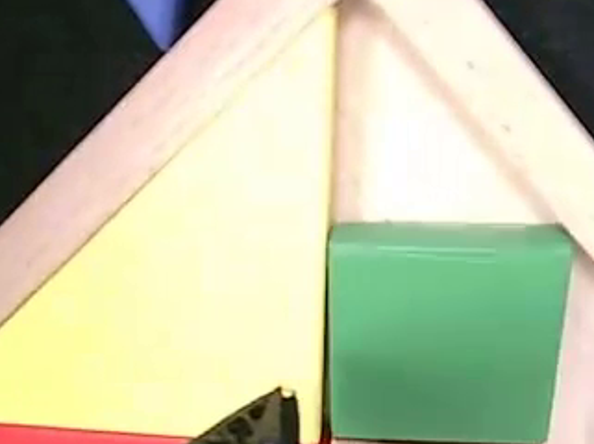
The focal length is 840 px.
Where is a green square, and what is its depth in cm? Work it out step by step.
Pixel: (445, 311)
Edges: (330, 333), (561, 333)
Span in the image = 561 - 330 = 231 px
Real span ≈ 3.7 cm
Depth = focal length * real span / span in the image = 840 * 3.7 / 231 = 13.5 cm
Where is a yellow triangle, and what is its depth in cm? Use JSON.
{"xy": [185, 311], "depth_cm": 13.7}
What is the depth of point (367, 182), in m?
0.130
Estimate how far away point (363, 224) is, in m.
0.133
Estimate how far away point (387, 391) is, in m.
0.139
